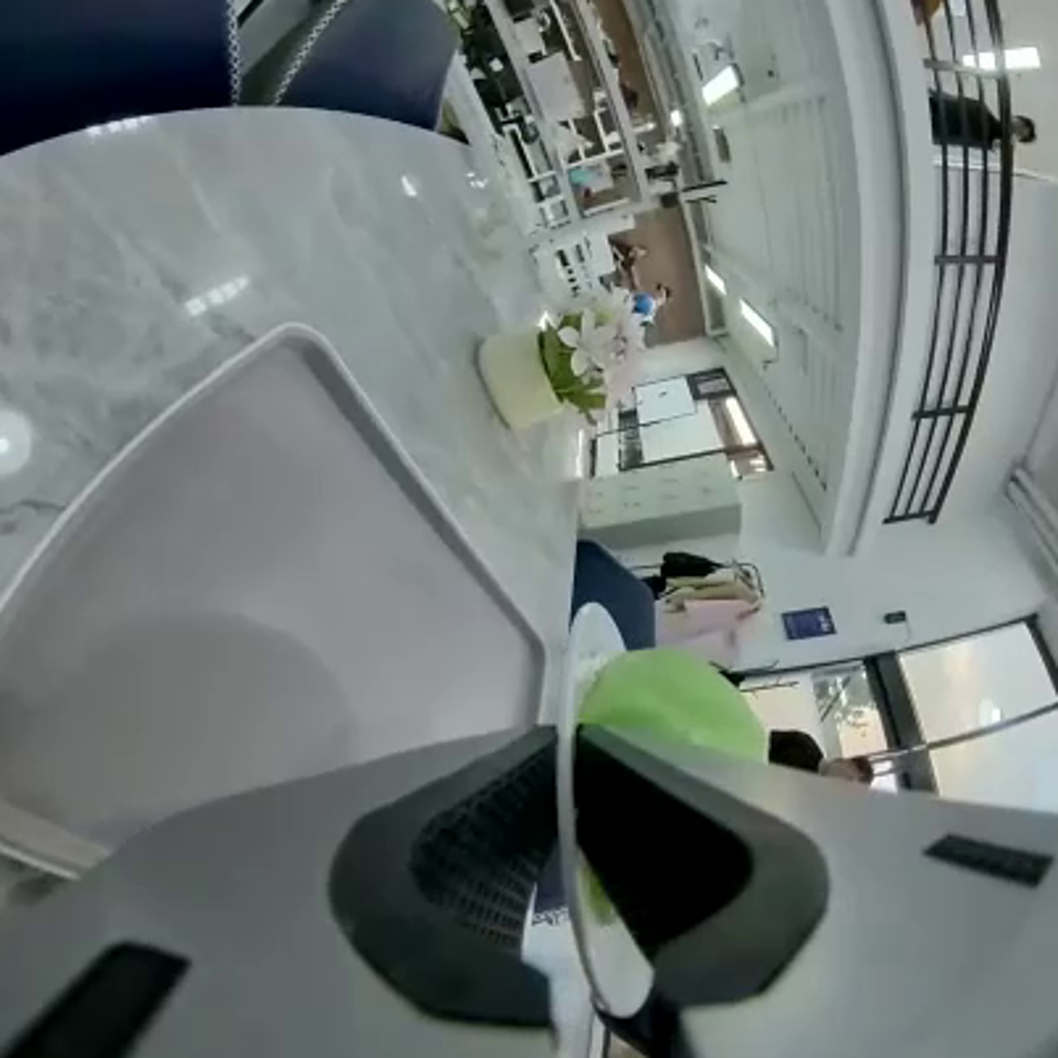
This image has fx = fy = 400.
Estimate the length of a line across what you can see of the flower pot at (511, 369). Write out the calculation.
Actual size ≈ 12.1 cm
Edges: (503, 333), (532, 425)
Size in the image = √((532 − 503)² + (425 − 333)²) = 96 px
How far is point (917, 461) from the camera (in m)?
2.821
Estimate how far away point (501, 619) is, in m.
0.385
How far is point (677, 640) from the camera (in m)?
3.045
